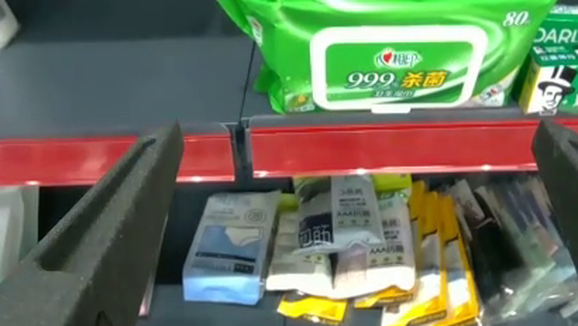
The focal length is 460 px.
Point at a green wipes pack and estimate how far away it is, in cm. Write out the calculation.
Pixel: (391, 26)
Edge pixels: (259, 46), (540, 25)
Size in pixels = sqrt((540 - 259)**2 + (46 - 25)**2) = 282 px
Real size ~ 20.0 cm
Depth = focal length * real size / size in pixels = 460 * 20.0 / 282 = 32.6 cm
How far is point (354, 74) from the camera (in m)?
0.335
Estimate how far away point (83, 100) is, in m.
0.407
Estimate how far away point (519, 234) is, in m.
0.805
